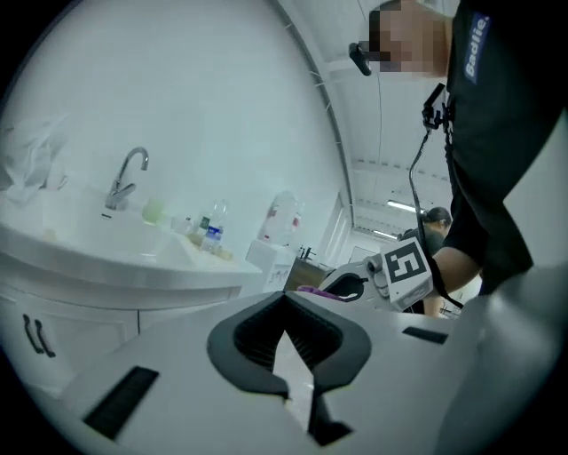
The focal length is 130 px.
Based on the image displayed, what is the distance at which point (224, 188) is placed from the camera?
2.548ft

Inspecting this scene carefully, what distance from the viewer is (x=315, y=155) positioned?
156.0cm

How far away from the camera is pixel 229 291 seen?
1.417 ft

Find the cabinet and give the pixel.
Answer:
(90, 303)

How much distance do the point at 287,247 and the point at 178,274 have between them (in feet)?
3.216

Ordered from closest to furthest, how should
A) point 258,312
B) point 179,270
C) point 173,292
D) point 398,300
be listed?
point 258,312 < point 398,300 < point 179,270 < point 173,292

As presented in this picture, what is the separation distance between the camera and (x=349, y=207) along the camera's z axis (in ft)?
13.473

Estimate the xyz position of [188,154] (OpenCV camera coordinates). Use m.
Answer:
(-0.491, -0.371, 0.539)

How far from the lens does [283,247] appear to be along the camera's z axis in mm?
1123

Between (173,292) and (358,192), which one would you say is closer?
(173,292)

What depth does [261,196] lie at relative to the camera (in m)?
1.051

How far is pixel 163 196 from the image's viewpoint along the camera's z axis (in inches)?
19.91

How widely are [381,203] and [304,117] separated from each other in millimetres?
3633

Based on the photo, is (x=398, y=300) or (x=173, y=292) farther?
(x=173, y=292)

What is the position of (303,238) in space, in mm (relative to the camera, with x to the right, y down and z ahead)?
(266, 161, 1939)

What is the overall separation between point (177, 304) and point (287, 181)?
1.222 metres

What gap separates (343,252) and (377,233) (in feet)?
4.661

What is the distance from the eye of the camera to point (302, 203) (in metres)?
1.161
